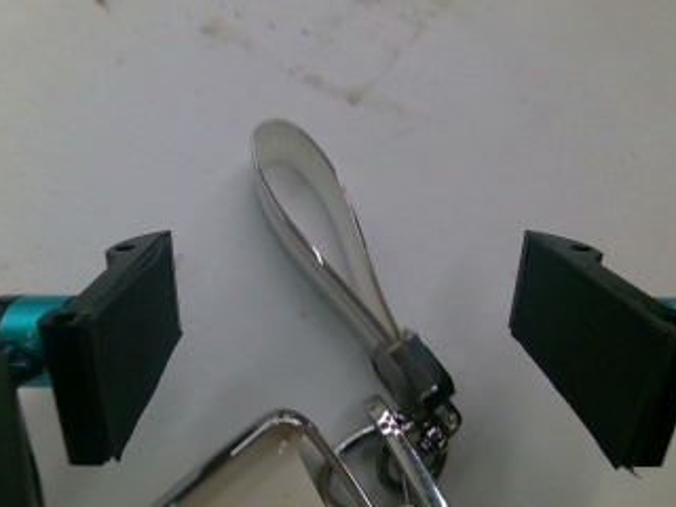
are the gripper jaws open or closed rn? open
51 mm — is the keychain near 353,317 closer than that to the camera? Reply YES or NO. NO
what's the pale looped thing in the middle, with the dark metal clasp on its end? a keychain strap
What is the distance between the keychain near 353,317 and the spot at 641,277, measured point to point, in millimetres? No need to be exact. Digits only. 92
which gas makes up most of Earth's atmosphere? nitrogen
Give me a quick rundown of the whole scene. A looped strap with shiny metal hardware lies on a whitish surface that has some brown smudges near the top. Part of a metal-framed item shows at the bottom edge. Two black gripper jaws come in from the left and right, with teal parts behind them.
